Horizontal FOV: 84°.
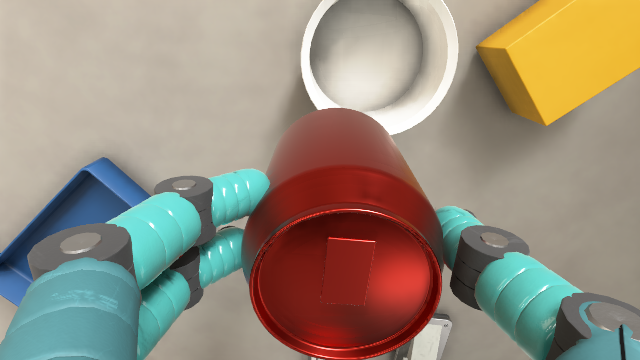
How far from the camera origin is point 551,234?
0.683 meters

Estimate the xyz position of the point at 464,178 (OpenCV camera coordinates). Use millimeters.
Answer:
(260, -3, 640)

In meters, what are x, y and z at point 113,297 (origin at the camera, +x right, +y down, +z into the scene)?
(-0.035, 0.020, 0.061)

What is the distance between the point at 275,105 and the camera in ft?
1.946

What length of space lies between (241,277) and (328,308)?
653 millimetres

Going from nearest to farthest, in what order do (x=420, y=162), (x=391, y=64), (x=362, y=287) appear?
(x=362, y=287) < (x=391, y=64) < (x=420, y=162)

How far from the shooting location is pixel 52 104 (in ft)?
1.952

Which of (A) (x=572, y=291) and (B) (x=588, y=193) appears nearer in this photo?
(A) (x=572, y=291)

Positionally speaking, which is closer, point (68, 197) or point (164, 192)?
point (164, 192)

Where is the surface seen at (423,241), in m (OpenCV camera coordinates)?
(0.029, 0.017, 0.099)

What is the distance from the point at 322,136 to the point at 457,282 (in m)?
0.070

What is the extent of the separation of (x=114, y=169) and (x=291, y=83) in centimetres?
34.5

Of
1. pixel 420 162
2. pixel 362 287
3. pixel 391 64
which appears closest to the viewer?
pixel 362 287

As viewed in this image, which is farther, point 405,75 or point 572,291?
point 405,75

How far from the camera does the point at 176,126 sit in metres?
0.608

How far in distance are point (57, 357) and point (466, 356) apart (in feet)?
3.018

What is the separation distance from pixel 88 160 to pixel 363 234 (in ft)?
2.232

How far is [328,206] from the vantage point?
0.321 ft

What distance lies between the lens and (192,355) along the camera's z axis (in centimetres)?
80.7

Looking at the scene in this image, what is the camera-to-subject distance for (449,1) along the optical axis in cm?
53.3

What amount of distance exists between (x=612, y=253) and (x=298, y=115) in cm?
66.8

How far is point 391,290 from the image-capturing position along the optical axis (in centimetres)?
11.0

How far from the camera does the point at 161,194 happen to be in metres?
0.095
